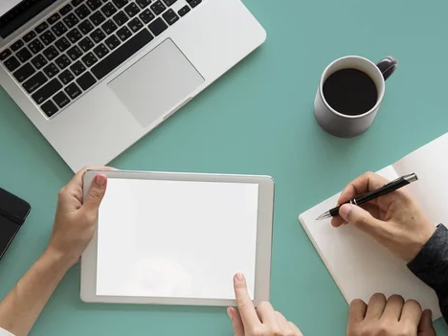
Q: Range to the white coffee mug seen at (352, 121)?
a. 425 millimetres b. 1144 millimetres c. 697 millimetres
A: b
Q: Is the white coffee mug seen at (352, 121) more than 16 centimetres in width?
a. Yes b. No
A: b
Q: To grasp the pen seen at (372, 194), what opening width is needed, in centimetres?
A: 1.0 centimetres
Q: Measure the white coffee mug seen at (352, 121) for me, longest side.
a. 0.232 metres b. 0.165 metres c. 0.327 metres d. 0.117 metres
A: d
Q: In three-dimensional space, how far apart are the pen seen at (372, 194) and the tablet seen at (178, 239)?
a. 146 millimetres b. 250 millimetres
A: b
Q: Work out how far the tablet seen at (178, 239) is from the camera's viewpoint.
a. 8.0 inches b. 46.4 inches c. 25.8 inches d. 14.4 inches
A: b
